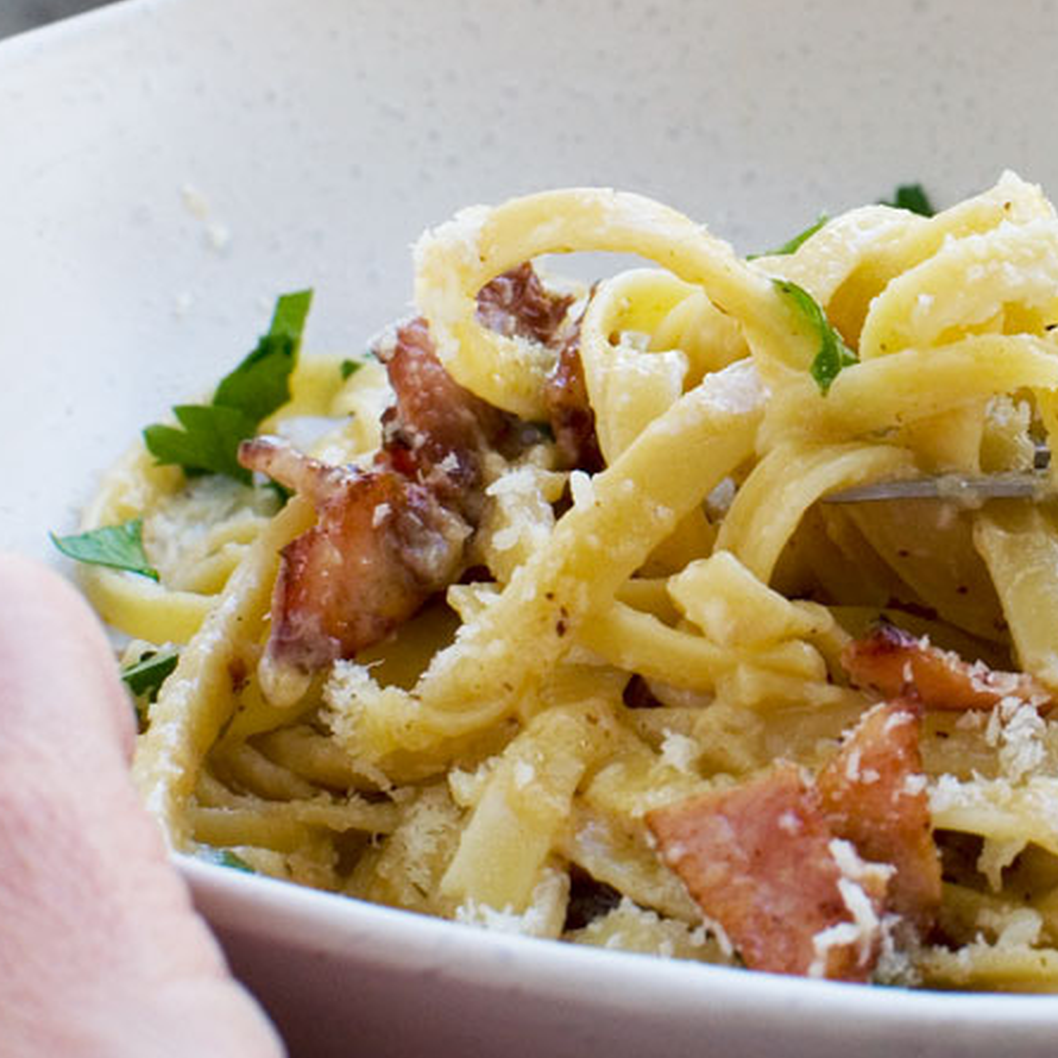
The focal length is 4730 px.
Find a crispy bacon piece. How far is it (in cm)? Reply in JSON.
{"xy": [376, 517], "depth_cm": 48.4}
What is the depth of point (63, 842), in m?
0.413
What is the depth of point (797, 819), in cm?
44.8
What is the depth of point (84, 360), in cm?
52.5
